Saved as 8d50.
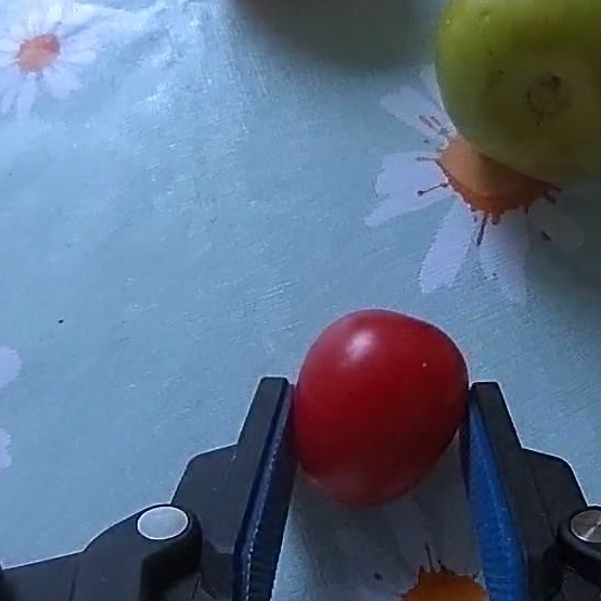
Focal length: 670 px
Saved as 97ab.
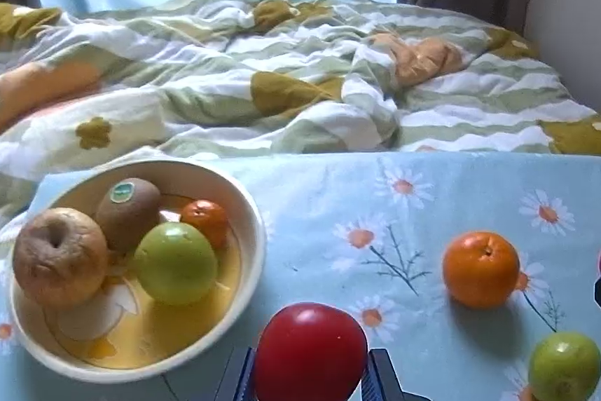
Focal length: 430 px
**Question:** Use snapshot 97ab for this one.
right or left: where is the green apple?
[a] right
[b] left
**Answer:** [b]

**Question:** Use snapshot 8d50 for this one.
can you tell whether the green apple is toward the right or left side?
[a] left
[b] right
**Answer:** [b]

